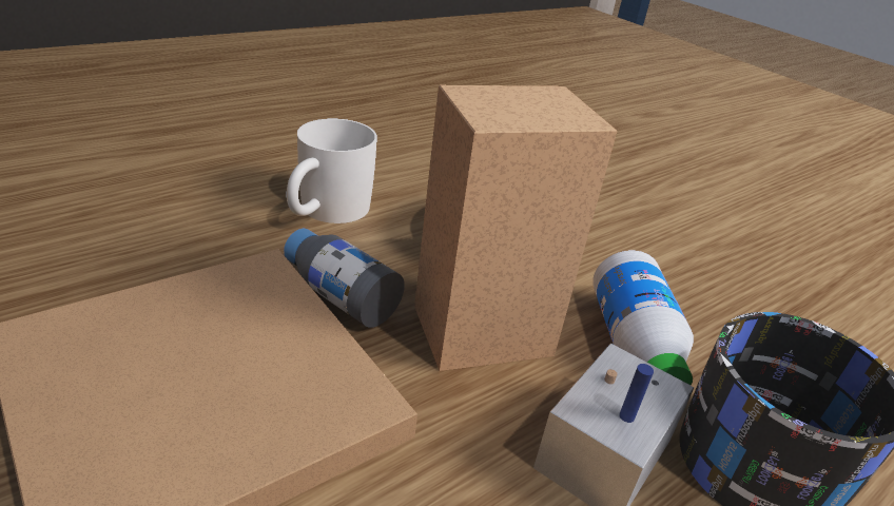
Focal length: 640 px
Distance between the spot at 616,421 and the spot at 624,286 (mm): 143 mm
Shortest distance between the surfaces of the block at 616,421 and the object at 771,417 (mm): 4 mm
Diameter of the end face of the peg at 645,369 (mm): 9 mm
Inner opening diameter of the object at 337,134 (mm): 69 mm
